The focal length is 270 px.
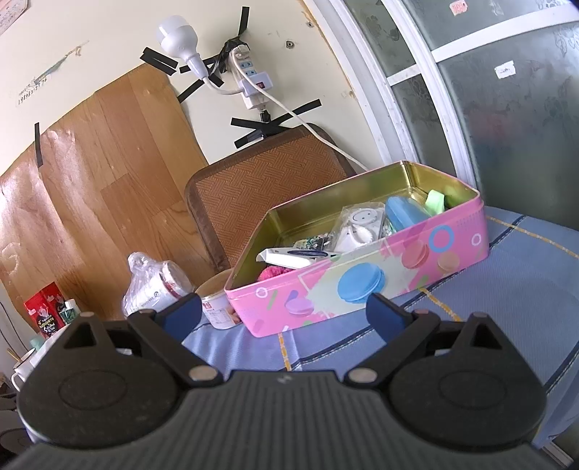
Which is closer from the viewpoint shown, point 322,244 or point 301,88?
point 322,244

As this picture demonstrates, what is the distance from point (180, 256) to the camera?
1.980 feet

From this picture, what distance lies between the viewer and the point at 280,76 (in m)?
0.575

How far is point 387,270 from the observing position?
0.245 meters

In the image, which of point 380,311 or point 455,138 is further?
point 455,138

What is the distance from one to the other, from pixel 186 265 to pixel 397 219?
47.9cm

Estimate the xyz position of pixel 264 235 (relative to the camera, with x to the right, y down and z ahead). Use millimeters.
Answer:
(-35, 3, 481)

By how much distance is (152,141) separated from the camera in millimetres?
536

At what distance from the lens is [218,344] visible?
0.316 meters

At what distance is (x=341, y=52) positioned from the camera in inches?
21.98

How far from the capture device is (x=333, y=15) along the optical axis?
20.29 inches

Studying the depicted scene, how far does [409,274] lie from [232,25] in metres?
0.676

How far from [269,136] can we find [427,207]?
0.387 m

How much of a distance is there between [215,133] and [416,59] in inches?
17.84

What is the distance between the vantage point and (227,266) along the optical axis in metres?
0.574

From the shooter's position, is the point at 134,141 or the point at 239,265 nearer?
the point at 239,265

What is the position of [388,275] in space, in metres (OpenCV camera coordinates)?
(0.101, 0.041, 0.247)
